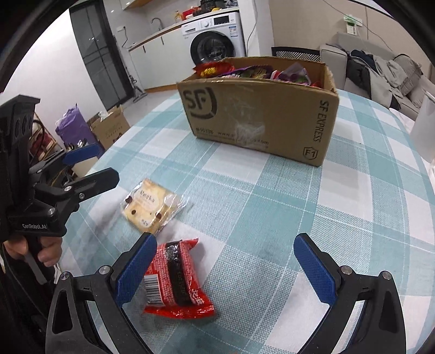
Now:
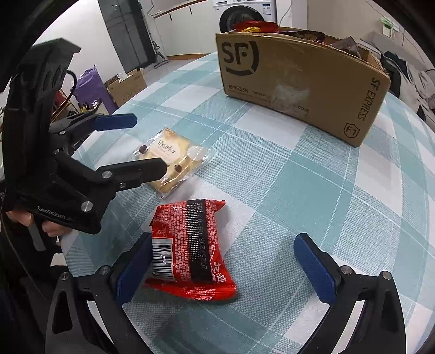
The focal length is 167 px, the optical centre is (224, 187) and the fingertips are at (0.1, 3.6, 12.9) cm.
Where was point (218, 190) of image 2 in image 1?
[193, 230]
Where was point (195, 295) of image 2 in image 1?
[181, 316]
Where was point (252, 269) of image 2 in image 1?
[227, 291]
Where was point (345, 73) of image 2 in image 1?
[295, 103]
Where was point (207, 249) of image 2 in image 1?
[184, 279]
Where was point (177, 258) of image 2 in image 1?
[164, 289]
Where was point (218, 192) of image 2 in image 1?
[194, 232]
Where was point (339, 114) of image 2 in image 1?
[297, 141]
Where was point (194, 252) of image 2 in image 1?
[175, 283]
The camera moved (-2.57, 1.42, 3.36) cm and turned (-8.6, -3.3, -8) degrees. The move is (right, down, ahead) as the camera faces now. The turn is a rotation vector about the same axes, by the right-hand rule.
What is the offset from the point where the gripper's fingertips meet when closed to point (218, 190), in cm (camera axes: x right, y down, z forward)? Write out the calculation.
Match in image 1: (193, 230)
Lens distortion: too large to triangulate
Depth by eye ≈ 17.7 cm
Right of the camera = (x - centre x) × depth / focal length = (218 - 224) × 17.7 / 167 = -0.6 cm
Down from the camera = (y - centre y) × depth / focal length = (190 - 187) × 17.7 / 167 = 0.3 cm
From the fingertips = (right, down, depth) - fingertips = (-0.6, 0.3, 17.7) - (0.1, 3.6, 12.9) = (-0.7, -3.3, 4.8) cm
Between the fingers? no
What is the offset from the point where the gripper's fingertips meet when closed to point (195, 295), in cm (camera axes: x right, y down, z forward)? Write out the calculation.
Match in image 1: (181, 316)
Lens distortion: too large to triangulate
Depth by eye ≈ 10.9 cm
Right of the camera ≈ -2.3 cm
Down from the camera ≈ 8.4 cm
From the fingertips = (right, down, depth) - fingertips = (-2.3, 8.4, 10.9) - (0.1, 3.6, 12.9) = (-2.4, 4.8, -2.0) cm
Between the fingers? no
